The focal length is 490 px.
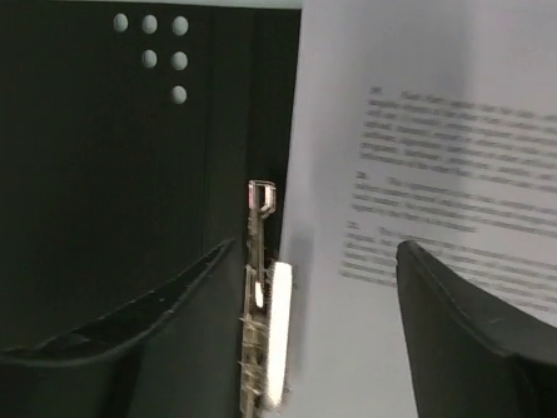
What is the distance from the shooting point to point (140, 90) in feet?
0.756

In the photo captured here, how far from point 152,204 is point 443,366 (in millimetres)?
178

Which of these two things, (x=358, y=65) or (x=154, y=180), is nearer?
(x=358, y=65)

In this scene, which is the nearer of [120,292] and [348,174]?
[348,174]

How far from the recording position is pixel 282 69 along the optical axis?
0.668 feet

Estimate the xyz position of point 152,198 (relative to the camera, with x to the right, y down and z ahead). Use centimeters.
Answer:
(-5.9, -0.5, 23.6)

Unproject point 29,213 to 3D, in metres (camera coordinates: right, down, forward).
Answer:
(-0.127, 0.002, 0.261)

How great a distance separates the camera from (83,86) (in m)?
0.241

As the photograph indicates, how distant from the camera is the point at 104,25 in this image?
0.230m

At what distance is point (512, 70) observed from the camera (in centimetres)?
17.1

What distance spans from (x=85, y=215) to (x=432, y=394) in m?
0.202

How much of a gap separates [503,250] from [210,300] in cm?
12.9

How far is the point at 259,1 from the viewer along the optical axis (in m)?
0.202

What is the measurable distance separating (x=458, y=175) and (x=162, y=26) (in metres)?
0.143

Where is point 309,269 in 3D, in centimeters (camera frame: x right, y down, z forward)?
(1.4, 2.6, 21.2)

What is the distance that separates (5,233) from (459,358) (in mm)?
259

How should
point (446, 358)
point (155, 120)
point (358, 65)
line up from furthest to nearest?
point (155, 120) → point (358, 65) → point (446, 358)

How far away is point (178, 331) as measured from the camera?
0.086m

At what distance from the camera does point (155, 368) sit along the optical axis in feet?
0.240

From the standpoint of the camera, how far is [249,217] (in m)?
0.215

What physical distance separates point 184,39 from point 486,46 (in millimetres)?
126

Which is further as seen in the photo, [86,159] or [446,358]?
[86,159]

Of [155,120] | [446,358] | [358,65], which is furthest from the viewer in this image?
[155,120]
